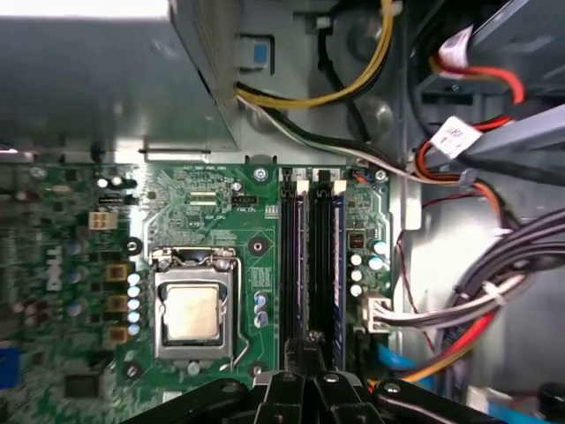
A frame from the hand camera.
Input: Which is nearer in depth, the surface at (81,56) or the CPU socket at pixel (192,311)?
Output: the surface at (81,56)
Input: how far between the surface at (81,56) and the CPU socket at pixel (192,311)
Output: approx. 0.152m
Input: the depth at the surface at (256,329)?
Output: approx. 0.211m
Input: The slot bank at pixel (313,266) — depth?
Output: approx. 0.206m
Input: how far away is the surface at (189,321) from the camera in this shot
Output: approx. 0.205m
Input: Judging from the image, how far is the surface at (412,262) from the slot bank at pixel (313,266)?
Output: approx. 0.070m
